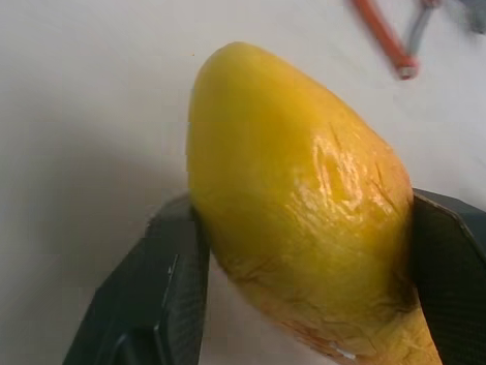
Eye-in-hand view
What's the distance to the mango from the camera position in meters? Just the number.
0.069
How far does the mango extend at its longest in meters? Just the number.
0.067
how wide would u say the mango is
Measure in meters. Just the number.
0.041
